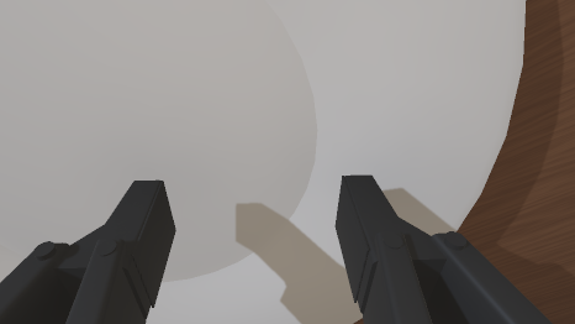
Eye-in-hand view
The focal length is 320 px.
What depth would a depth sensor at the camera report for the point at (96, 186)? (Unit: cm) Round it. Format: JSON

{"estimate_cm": 12}

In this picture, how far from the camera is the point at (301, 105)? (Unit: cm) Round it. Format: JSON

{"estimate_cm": 11}

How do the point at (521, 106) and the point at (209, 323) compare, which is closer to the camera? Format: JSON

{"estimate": "point at (521, 106)"}

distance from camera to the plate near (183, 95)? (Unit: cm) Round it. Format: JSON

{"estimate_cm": 10}

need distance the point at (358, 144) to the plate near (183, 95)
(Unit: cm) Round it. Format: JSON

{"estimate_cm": 6}

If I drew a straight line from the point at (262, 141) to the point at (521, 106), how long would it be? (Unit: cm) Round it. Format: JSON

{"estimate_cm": 9}

